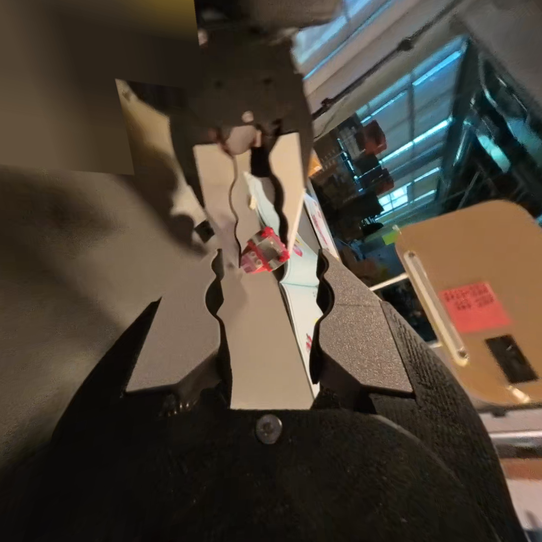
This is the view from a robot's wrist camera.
depth from camera for the spot at pixel x=10, y=479
(Unit: centimetres) Roughly is fine.
Answer: About 8 centimetres
Range to the spot at pixel x=251, y=383 in centimetres? Roughly is fine.
Answer: About 19 centimetres
Compute the depth of the spot at pixel x=206, y=295 in camera coordinates. (Unit: centimetres) Roughly is fine.
Answer: About 10 centimetres
Depth to the spot at pixel x=429, y=69, please. (Unit: centimetres) Roughly is fine.
Answer: About 348 centimetres
Is it the spot at pixel x=113, y=375 or the spot at pixel x=499, y=143 that's closer to the camera?
Answer: The spot at pixel x=113, y=375
Can you tell how far the spot at pixel x=224, y=379 is from the camera in centimetres? Roughly is fine.
Answer: About 17 centimetres
